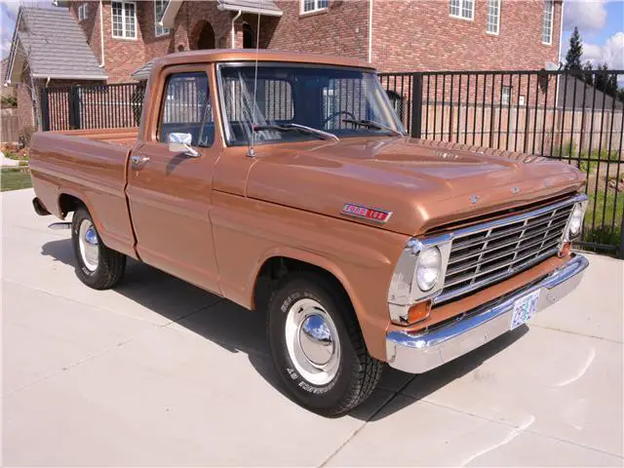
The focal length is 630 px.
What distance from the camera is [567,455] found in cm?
345

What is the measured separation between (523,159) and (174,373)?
2822 millimetres

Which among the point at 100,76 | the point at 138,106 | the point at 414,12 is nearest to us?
the point at 138,106

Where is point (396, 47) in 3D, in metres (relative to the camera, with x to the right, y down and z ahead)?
(2.54, -5.62, 19.02)

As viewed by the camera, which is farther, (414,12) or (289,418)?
(414,12)

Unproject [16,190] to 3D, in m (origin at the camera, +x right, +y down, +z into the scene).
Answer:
(-6.02, -0.88, 12.85)

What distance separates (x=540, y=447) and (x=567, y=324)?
2.12 metres

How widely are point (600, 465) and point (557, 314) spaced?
2412mm

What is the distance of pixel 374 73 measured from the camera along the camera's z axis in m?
5.30

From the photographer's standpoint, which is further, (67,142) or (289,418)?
(67,142)

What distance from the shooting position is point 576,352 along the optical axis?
4.82 meters

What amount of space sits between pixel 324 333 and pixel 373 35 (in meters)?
15.9

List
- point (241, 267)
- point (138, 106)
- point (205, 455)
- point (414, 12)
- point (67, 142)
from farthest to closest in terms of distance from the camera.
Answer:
point (414, 12) → point (138, 106) → point (67, 142) → point (241, 267) → point (205, 455)

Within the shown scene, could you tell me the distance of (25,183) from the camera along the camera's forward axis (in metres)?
14.0

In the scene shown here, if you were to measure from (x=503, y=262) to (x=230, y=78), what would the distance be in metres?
2.19

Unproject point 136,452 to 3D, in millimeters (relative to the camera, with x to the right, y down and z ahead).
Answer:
(-955, 1194, 3445)

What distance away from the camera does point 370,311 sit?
10.8 ft

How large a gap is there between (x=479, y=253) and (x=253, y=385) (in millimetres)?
1753

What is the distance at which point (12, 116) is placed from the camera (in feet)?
89.0

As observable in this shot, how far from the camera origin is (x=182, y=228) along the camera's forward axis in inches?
181

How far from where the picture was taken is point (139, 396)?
161 inches

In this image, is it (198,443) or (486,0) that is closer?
(198,443)

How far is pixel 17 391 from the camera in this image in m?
4.15
